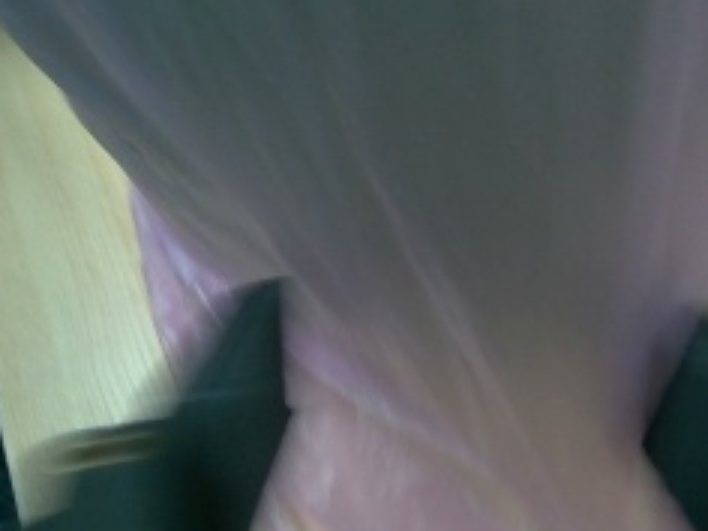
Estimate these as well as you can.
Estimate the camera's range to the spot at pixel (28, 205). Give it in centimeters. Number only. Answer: 27.3
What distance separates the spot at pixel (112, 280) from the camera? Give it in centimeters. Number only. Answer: 24.2
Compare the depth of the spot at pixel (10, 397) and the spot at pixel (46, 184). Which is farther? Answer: spot at pixel (46, 184)
